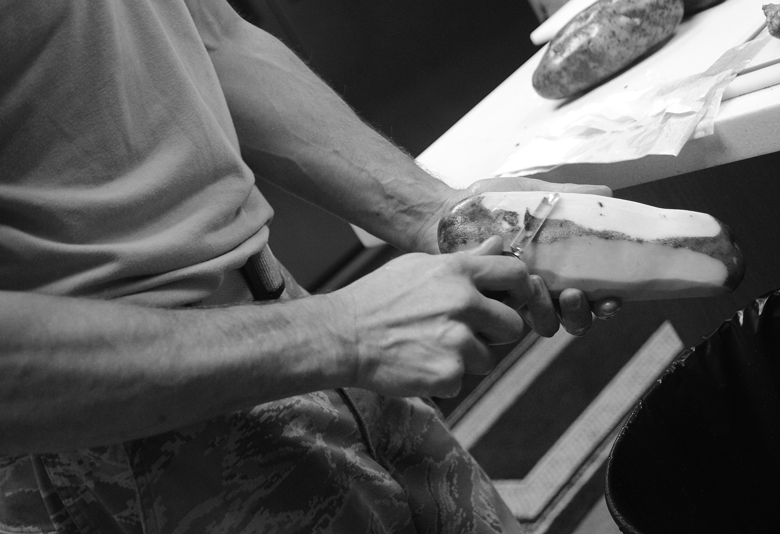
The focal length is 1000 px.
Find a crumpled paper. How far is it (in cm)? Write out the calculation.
Pixel: (634, 121)
Endpoints: (496, 175), (767, 41)
Size in the image = sqrt((767 - 496)**2 + (175 - 41)**2) = 302 px
Real size ~ 25.0 cm
Distance from the camera = focal length * real size / size in the image = 1000 * 25.0 / 302 = 82.8 cm
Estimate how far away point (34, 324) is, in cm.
54.0
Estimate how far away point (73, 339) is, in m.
0.55
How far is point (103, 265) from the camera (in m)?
0.61
